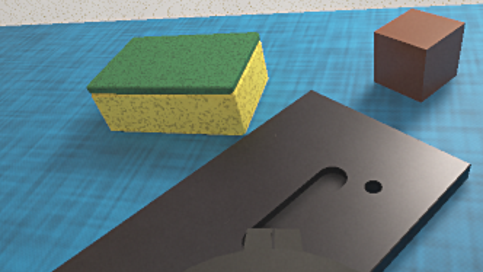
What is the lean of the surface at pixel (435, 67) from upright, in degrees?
0
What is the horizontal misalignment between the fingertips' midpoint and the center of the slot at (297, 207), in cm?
3.2
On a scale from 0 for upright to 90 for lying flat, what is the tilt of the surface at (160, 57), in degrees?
90
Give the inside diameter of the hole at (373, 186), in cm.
0.9
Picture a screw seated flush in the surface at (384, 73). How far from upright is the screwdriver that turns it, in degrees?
90
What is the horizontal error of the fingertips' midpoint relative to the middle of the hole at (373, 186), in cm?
6.2
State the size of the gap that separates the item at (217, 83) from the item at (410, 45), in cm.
7.9
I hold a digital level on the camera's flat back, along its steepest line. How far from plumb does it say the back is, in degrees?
40
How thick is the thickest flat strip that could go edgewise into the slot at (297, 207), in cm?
1.7
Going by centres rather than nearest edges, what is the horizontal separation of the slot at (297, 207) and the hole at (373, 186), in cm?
4.0
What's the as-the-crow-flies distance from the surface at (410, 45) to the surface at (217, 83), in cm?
12.0
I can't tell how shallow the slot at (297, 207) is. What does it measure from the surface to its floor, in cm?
0.5
